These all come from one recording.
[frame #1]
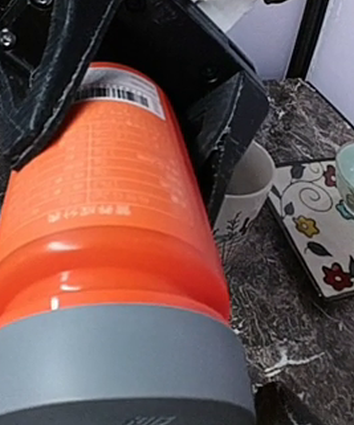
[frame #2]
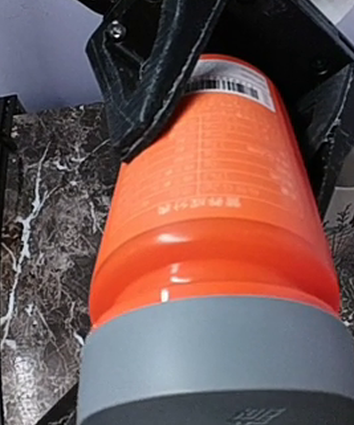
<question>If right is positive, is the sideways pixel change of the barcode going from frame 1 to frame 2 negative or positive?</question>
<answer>positive</answer>
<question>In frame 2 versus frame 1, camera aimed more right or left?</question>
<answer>left</answer>
